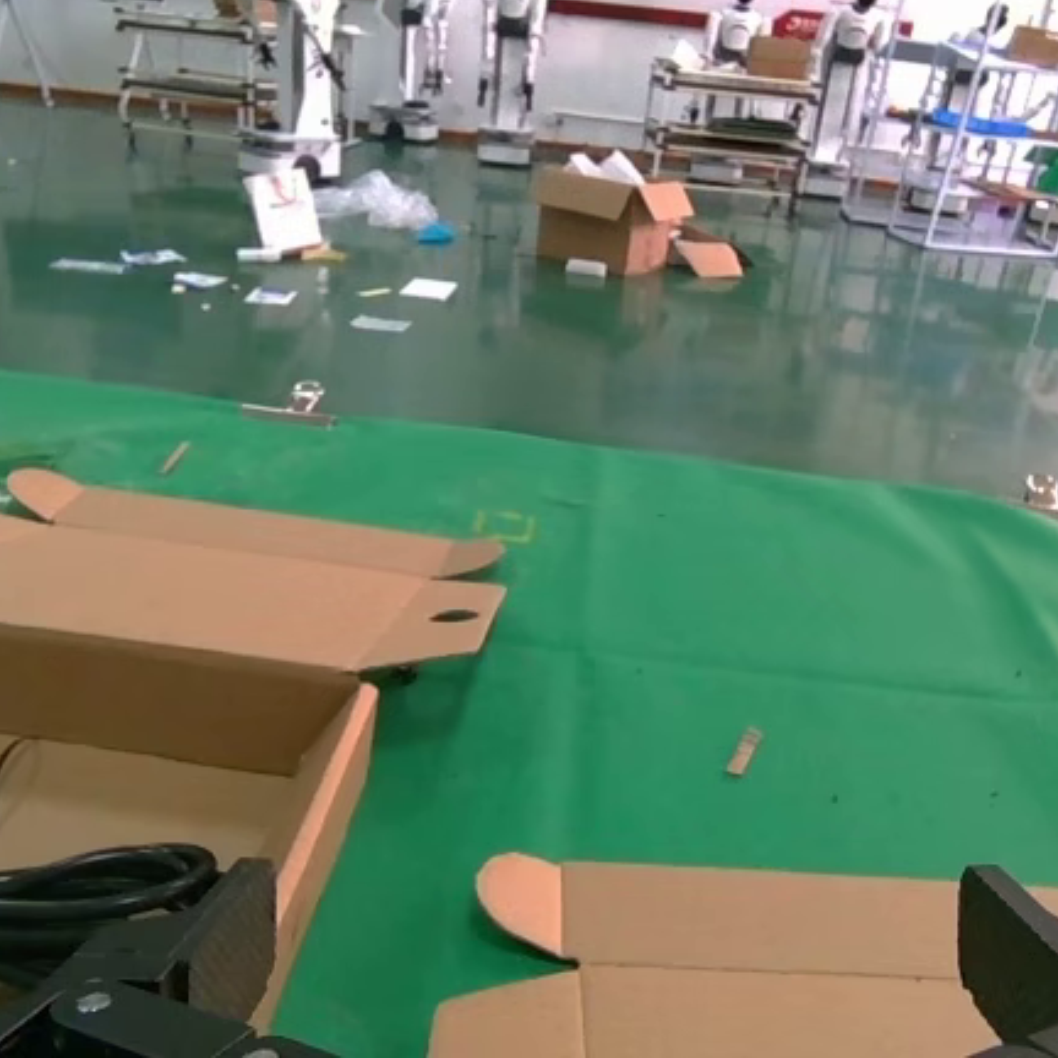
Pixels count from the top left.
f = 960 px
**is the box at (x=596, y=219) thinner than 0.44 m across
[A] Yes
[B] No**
A

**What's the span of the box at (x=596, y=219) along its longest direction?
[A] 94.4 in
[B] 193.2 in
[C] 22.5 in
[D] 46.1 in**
C

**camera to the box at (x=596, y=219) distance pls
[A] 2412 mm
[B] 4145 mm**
B

